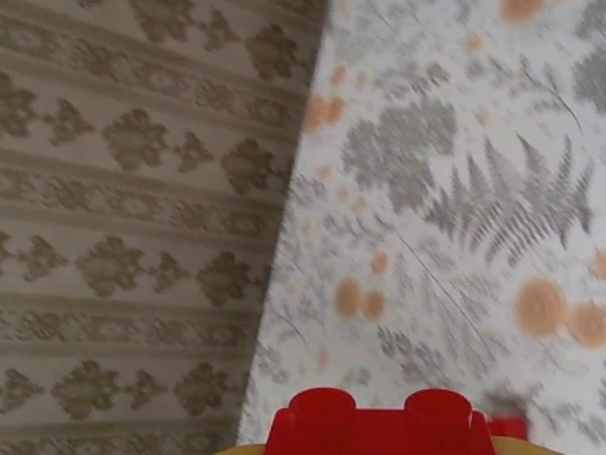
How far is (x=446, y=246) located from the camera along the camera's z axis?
1.598ft

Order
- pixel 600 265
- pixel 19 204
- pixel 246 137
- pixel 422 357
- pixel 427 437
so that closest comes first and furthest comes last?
pixel 427 437 < pixel 600 265 < pixel 422 357 < pixel 19 204 < pixel 246 137

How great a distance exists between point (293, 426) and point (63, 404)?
67.7 cm

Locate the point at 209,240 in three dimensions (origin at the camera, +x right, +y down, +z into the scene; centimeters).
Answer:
(-11.1, 1.6, 75.0)

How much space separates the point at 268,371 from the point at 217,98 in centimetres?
31.9

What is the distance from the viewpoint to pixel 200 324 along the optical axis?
2.491 ft

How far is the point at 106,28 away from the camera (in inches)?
25.69

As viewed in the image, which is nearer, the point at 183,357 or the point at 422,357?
the point at 422,357

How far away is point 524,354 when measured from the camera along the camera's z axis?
0.41m

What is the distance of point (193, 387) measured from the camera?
0.77m

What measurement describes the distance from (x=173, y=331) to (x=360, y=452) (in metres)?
0.69

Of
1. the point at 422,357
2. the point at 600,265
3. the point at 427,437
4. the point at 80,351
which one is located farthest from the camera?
the point at 80,351

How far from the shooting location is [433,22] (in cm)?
54.0

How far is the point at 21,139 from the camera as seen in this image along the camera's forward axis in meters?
0.63

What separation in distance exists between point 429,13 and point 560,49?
0.16m

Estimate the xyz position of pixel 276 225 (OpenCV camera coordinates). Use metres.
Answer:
(-0.033, -0.003, 0.794)

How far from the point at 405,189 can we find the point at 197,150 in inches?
11.34

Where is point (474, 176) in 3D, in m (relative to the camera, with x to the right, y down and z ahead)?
(0.136, -0.040, 0.474)

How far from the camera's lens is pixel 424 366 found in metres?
0.49

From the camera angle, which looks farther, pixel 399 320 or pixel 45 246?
pixel 45 246

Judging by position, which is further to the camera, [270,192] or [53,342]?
[270,192]

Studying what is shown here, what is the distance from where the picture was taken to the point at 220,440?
0.80 metres

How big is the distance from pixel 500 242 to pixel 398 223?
4.65 inches
